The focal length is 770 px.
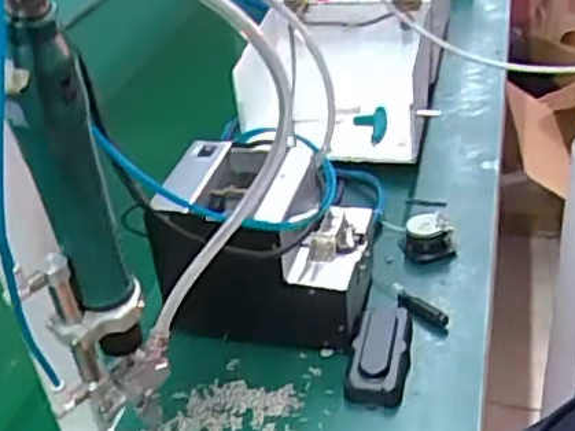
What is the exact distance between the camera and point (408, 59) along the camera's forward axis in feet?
3.419

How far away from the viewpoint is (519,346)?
1.729 metres

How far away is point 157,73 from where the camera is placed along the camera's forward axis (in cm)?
128.9

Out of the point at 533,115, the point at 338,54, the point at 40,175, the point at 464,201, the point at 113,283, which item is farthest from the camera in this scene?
the point at 533,115

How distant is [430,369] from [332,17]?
551 millimetres

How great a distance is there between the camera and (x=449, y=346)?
704 millimetres

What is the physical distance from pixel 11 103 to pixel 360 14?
75.8 centimetres

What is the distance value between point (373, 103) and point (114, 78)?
48.1 cm

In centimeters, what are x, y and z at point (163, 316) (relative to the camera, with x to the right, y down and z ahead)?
(-8.1, 6.6, 50.4)

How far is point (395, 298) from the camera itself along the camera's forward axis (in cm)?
75.1

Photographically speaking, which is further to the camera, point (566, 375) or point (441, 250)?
point (566, 375)

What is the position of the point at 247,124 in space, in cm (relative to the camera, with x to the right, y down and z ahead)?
(-5.2, -11.9, 100.9)

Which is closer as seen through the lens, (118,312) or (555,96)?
(118,312)

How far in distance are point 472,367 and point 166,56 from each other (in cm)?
76.0

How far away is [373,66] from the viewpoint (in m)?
1.037

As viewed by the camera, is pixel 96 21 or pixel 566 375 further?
pixel 96 21

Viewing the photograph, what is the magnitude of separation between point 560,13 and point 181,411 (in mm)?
2158

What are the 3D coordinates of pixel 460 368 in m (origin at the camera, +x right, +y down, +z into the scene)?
(0.152, 0.134, 0.682)

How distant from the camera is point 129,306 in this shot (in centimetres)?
44.7

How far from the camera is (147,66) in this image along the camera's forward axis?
4.114 ft

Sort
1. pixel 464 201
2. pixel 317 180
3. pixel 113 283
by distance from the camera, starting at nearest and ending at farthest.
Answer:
pixel 113 283 < pixel 317 180 < pixel 464 201

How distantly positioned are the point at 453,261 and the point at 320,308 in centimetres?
18.5

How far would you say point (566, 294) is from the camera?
887mm
